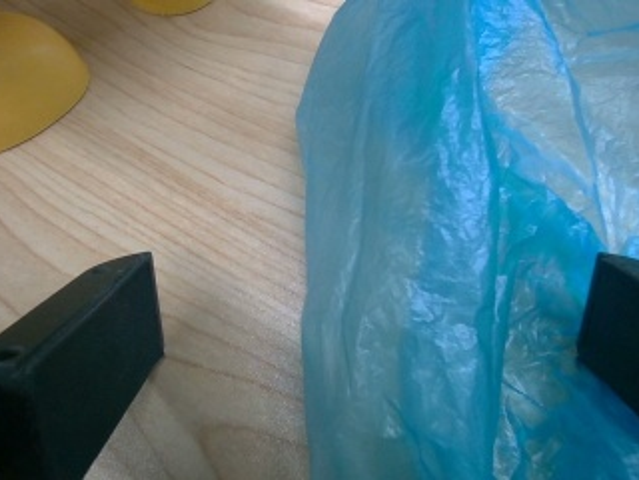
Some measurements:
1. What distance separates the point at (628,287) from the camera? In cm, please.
7.0 cm.
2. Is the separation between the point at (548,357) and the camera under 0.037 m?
No.
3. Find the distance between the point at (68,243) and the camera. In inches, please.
4.4 in.
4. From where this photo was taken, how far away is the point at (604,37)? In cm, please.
13.1 cm.
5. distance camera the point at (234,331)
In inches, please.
4.0 in.
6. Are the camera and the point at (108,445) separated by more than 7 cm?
Yes.
